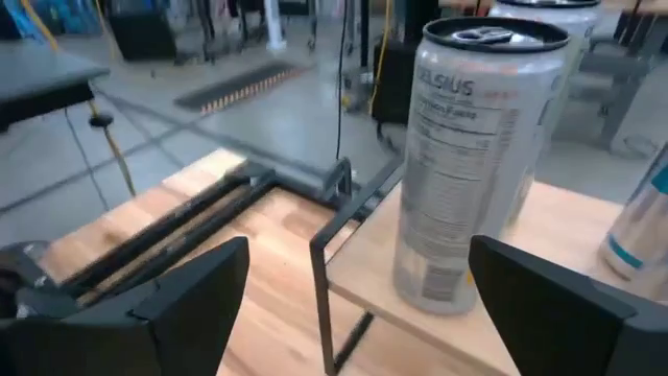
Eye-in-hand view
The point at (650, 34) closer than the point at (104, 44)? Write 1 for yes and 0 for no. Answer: 1
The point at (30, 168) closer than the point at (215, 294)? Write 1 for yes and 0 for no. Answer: 0
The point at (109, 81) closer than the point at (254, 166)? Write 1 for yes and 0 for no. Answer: 0
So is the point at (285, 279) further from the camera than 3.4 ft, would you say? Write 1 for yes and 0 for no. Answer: 0
